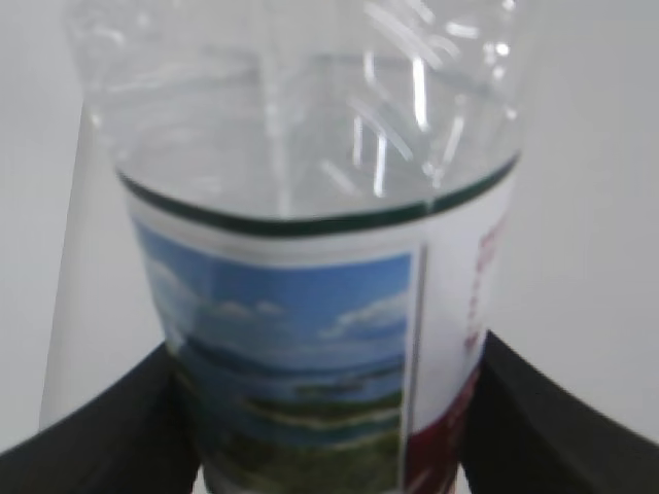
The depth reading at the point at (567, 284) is 28.0 centimetres.
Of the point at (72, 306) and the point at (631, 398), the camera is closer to the point at (631, 398).
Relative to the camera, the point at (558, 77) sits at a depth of 29.2 centimetres.
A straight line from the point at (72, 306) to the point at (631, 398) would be 37.2 centimetres long.
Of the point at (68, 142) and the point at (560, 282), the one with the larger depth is the point at (68, 142).
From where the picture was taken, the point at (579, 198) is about 28.2 centimetres away.
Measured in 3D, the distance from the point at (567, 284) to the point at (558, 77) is 11.8 centimetres.
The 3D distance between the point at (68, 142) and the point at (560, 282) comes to 39.3 centimetres.
